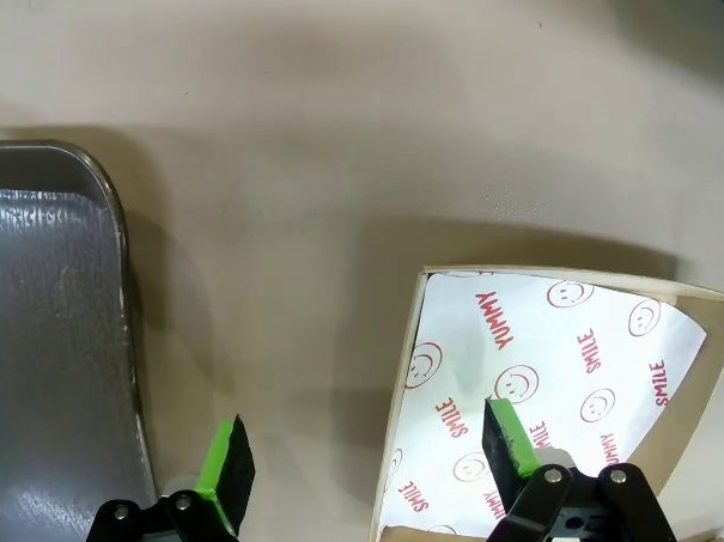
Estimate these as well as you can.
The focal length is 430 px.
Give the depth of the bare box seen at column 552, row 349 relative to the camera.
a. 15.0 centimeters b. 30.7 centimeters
a
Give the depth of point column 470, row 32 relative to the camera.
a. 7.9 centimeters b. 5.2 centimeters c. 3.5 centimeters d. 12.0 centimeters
d
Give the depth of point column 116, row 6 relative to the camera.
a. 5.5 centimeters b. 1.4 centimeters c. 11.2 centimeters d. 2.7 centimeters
c
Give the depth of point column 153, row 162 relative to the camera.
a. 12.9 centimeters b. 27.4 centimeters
a
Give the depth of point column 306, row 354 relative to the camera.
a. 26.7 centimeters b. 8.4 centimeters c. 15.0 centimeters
c
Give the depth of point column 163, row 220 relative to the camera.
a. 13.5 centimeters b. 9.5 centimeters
a
